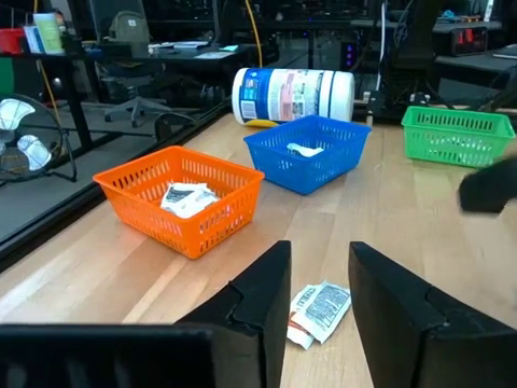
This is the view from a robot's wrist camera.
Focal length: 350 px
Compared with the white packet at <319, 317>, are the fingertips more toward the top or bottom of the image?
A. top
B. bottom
A
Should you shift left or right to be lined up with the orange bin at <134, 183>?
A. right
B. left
B
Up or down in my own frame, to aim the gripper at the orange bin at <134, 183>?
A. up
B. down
B
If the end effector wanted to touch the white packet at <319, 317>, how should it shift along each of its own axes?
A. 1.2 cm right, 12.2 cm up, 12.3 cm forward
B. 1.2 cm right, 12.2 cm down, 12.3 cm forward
B
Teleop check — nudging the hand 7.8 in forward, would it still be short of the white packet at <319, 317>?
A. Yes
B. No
B
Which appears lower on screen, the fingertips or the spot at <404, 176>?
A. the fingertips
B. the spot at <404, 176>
A
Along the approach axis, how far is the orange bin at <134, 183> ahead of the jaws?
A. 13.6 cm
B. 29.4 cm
B
